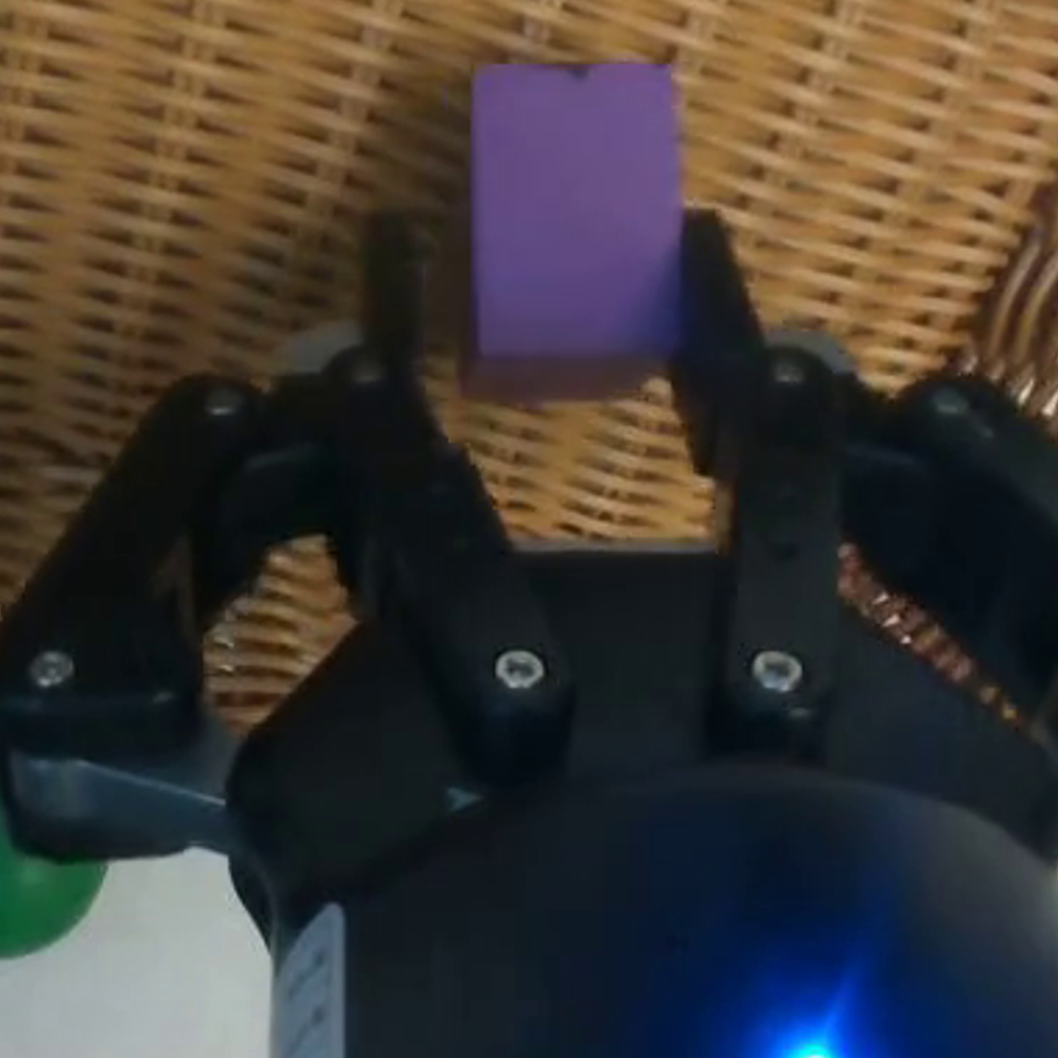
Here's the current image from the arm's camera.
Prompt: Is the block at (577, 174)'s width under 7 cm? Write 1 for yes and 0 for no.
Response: 1

